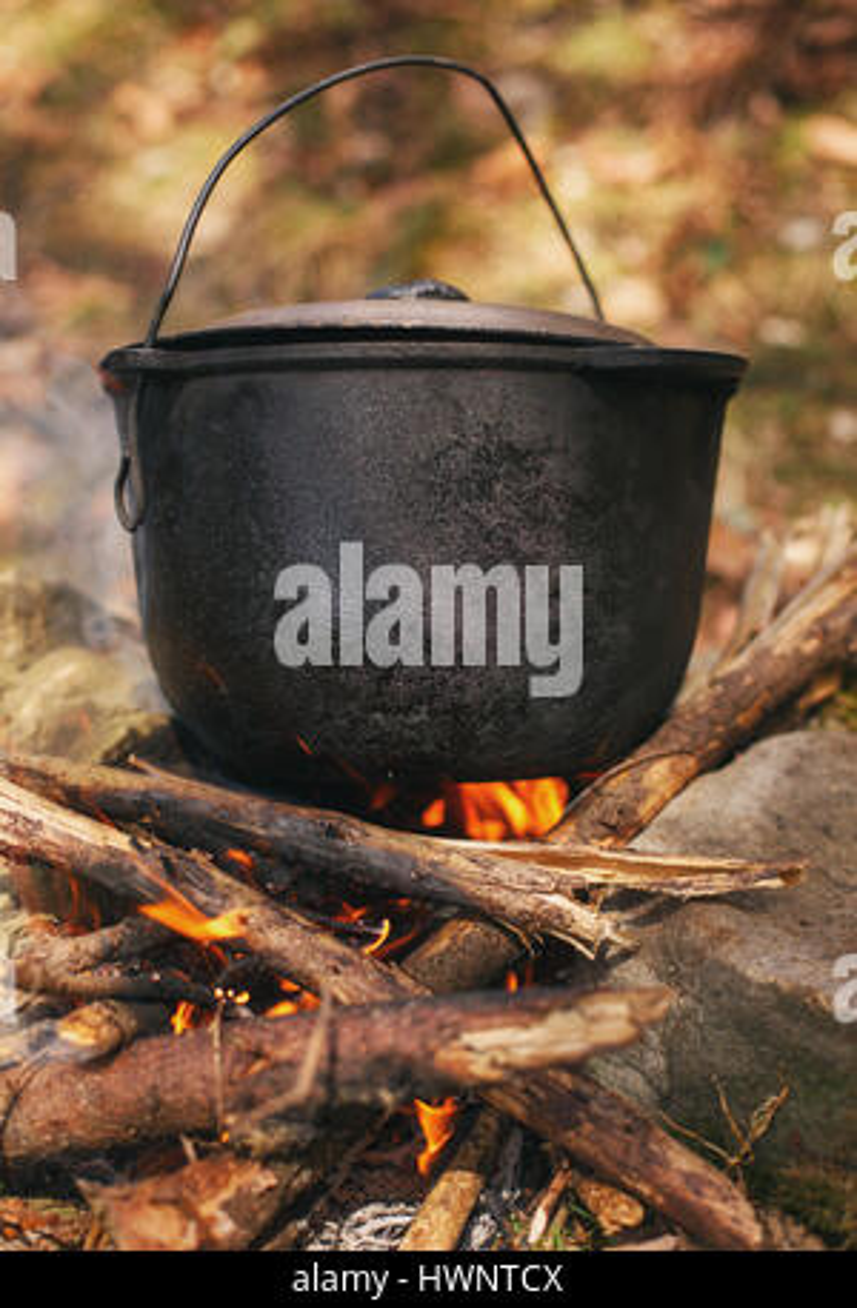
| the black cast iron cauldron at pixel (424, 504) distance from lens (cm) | 55.1 |
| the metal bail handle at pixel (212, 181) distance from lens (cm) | 59.4 |
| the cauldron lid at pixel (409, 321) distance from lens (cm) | 53.7 |
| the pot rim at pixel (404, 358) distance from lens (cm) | 52.9 |
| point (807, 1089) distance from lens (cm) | 49.6 |
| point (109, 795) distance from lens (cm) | 59.4 |
